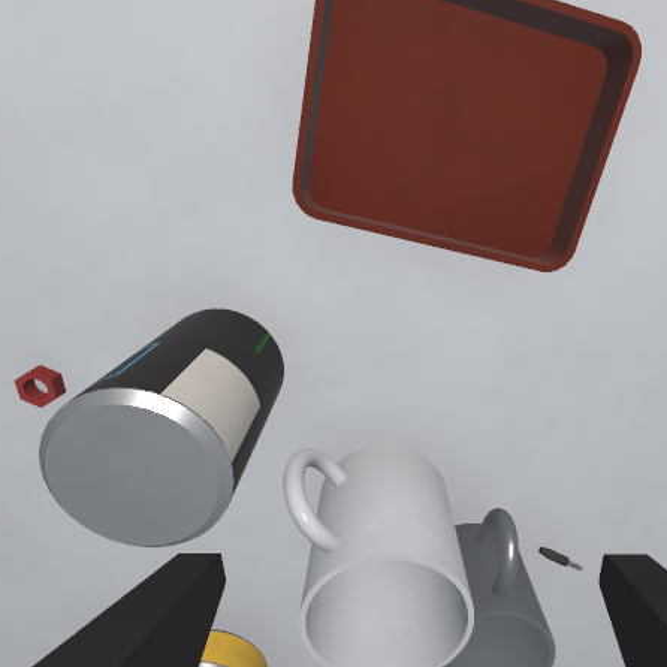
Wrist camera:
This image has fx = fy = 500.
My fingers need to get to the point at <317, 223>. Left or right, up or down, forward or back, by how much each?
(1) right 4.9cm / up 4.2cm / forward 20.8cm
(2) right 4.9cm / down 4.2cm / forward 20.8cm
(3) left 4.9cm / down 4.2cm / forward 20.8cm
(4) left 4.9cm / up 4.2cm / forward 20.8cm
4
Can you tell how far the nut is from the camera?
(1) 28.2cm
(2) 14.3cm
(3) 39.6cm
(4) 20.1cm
1
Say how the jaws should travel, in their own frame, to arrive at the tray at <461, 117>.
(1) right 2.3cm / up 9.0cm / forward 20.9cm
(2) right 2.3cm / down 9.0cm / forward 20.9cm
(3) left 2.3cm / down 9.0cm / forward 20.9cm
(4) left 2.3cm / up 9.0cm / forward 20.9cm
1
